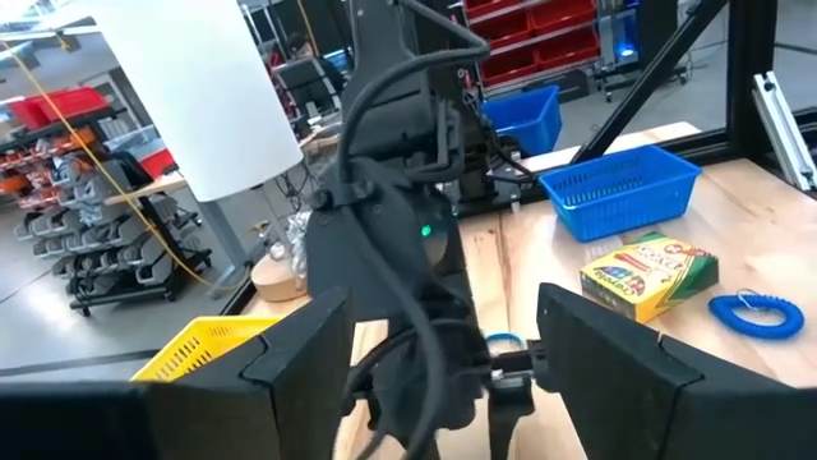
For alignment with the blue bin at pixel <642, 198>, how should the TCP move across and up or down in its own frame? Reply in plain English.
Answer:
To line the gripper up with the blue bin at pixel <642, 198> in its own frame, it should move 0.247 m to the right and 0.065 m down.
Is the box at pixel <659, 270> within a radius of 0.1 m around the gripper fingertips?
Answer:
No.
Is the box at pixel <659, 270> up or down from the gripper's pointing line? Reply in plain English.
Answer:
In gripper coordinates, the vertical direction toward the box at pixel <659, 270> is down.
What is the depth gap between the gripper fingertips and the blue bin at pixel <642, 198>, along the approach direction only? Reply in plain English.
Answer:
The forward distance from the fingertips along the approach axis to the blue bin at pixel <642, 198> is 0.349 m.
